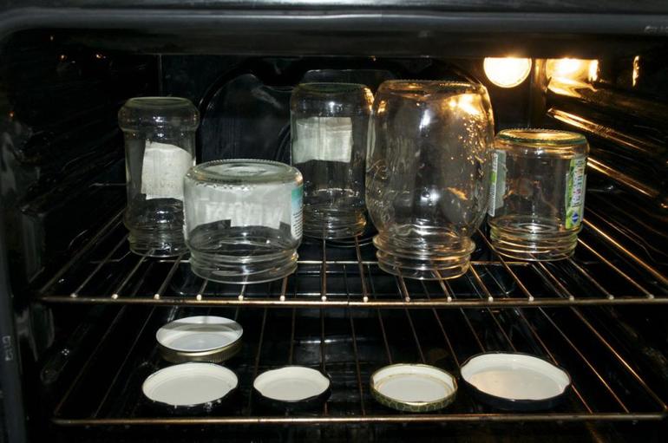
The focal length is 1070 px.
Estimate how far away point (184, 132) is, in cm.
86.7
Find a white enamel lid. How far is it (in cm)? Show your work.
Location: (515, 376)
Opposite edges: (461, 369), (570, 383)
Apparent size = √((570 − 461)² + (383 − 369)²) = 110 px
True size ≈ 8.4 cm
Distance from the camera = focal length × true size / apparent size = 1070 × 8.4 / 110 = 81.7 cm
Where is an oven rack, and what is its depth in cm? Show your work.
Location: (360, 358)
Opposite edges: (74, 367), (629, 358)
Apparent size = √((629 − 74)² + (367 − 358)²) = 555 px
True size ≈ 45.2 cm
Distance from the camera = focal length × true size / apparent size = 1070 × 45.2 / 555 = 87.1 cm
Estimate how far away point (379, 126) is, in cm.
82.8
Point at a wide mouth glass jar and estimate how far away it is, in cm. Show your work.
Location: (428, 174)
Opposite edges: (422, 278), (434, 82)
Apparent size = √((434 − 422)² + (278 − 82)²) = 196 px
True size ≈ 15.2 cm
Distance from the camera = focal length × true size / apparent size = 1070 × 15.2 / 196 = 83.0 cm
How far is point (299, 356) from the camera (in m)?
0.889
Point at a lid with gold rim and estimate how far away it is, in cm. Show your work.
Location: (199, 339)
Opposite edges: (158, 342), (242, 335)
Apparent size = √((242 − 158)² + (342 − 335)²) = 84 px
True size ≈ 6.9 cm
Distance from the camera = focal length × true size / apparent size = 1070 × 6.9 / 84 = 87.9 cm
